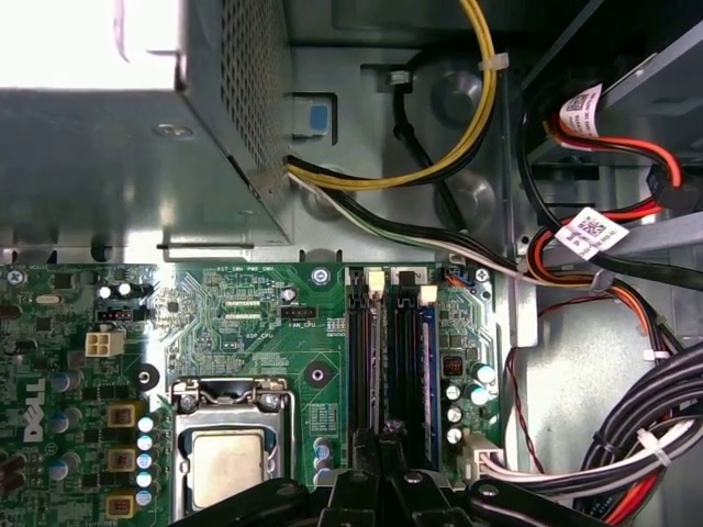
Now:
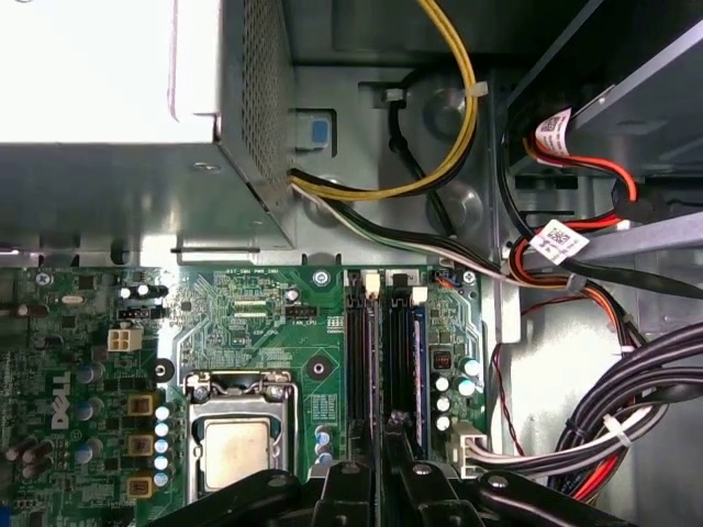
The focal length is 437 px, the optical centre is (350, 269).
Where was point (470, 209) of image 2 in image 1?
[482, 201]
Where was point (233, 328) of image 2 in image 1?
[224, 331]
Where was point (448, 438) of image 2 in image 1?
[460, 452]
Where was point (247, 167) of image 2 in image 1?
[229, 138]
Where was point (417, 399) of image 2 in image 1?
[426, 408]
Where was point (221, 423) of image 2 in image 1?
[210, 435]
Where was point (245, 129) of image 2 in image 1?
[227, 91]
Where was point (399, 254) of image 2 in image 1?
[405, 250]
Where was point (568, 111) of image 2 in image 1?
[598, 87]
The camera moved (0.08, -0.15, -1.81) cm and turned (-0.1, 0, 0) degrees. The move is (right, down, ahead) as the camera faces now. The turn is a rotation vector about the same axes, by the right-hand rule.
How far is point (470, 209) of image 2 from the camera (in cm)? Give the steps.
In image 1: (482, 201)
Lens distortion: small
Corrected for the turn = (482, 201) rotated by (0.1, 0, 0) degrees = (482, 200)
Shift in x = 482 - 470 = 12 px
Pixels from centre = 482 - 350 = 132 px
Depth = (focal length * move right - pixels from centre * move ahead) / shift = (437 * 0.08 - 132 * (-1.81)) / 12 = (34.96 - (-238.92)) / 12 = 273.88 / 12 = 22.8 cm
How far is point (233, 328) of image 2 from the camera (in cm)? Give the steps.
In image 1: (224, 331)
Lens distortion: small
Corrected for the turn = (224, 331) rotated by (0.1, 0, 0) degrees = (224, 330)
Shift in x = 224 - 233 = -9 px, too small to triangulate
Estimated depth: about 21.0 cm
